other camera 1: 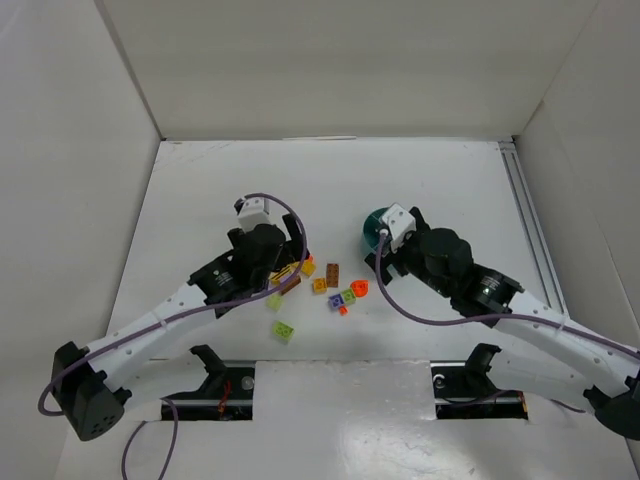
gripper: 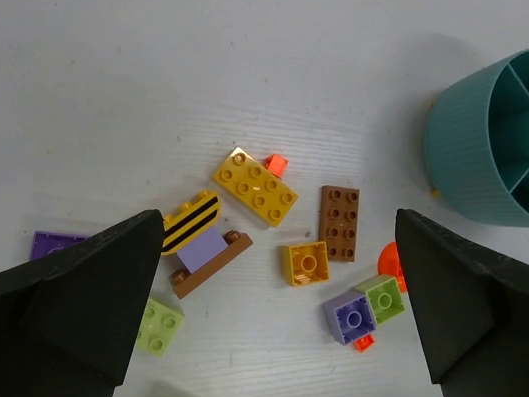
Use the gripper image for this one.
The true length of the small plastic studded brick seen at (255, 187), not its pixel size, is 2.5 inches.
